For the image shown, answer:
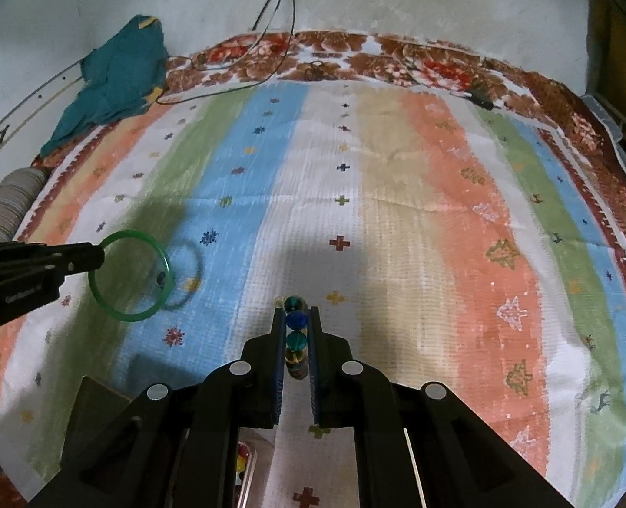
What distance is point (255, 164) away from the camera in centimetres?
34.9

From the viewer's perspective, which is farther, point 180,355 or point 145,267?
point 145,267

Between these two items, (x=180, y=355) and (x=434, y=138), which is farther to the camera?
(x=434, y=138)

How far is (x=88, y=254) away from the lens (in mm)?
138

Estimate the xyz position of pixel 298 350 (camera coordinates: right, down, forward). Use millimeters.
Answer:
(-6, 42, 113)

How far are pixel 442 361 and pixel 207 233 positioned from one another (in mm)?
271

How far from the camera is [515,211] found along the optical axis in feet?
0.95

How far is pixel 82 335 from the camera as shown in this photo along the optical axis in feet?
0.66

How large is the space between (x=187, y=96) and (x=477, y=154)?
669 mm

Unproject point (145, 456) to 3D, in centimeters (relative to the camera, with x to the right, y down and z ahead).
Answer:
(-3.6, 4.4, 3.7)

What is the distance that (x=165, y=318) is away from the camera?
0.23 meters

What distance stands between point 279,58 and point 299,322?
0.80m

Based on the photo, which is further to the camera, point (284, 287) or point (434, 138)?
point (434, 138)

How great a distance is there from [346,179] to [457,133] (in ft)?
0.88

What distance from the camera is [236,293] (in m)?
0.24

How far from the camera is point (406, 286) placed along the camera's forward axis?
9.25 inches

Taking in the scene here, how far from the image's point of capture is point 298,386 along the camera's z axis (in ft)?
0.62
